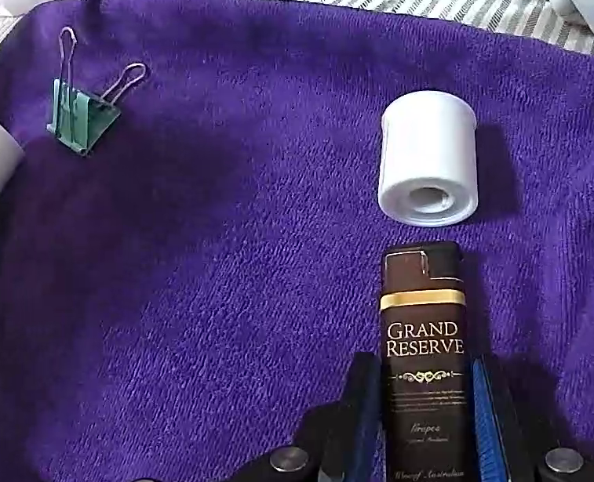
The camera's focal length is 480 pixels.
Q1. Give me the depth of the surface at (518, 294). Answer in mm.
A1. Depth: 125 millimetres.

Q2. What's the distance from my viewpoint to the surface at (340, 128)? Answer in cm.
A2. About 16.9 centimetres from the camera.

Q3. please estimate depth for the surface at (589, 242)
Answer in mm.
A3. Depth: 112 millimetres.

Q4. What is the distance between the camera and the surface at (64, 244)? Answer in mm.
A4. About 184 millimetres.

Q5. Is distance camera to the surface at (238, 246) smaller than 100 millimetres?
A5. No.

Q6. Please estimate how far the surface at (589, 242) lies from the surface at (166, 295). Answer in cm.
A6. Estimated: 13.2 centimetres.

